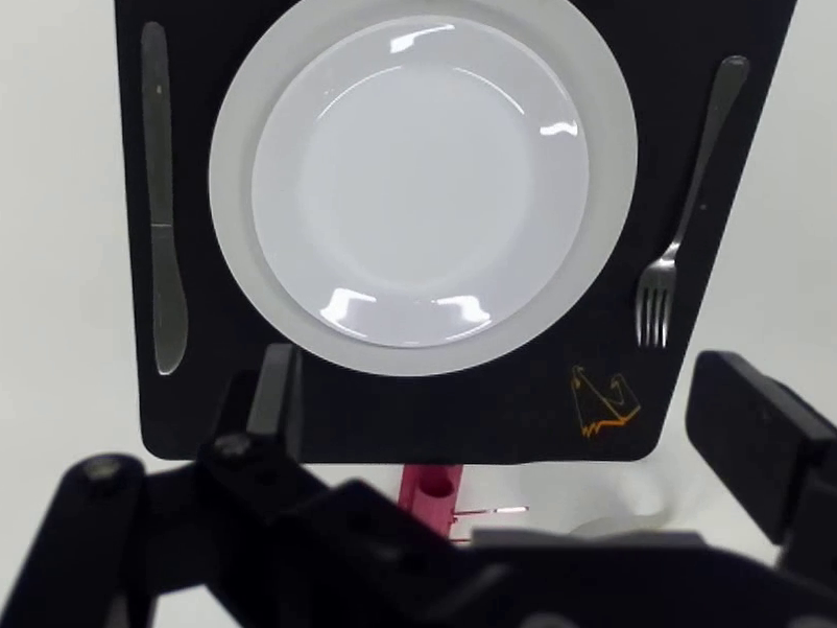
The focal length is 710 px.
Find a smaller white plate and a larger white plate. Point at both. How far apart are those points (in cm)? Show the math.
Smaller white plate: pixel (414, 182), depth ≈ 40.9 cm
Larger white plate: pixel (529, 14), depth ≈ 36.6 cm
Gap across the image ≈ 9.7 cm
Depth gap = 40.9 − 36.6 = 4.3 cm
Distance = √(gap across the image² + depth gap²) = √(9.7² + 4.3²) = 10.6 cm
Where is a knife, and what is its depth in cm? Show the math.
Location: (162, 191)
Edges: (154, 22), (172, 371)
Apparent size = √((172 − 154)² + (371 − 22)²) = 349 px
True size ≈ 21.1 cm
Depth = focal length × true size ÷ apparent size = 710 × 21.1 ÷ 349 = 42.9 cm
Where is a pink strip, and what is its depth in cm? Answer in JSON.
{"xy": [431, 494], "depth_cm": 50.6}
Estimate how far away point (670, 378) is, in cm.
49.6
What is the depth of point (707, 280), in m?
0.465
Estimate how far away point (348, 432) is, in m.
0.492
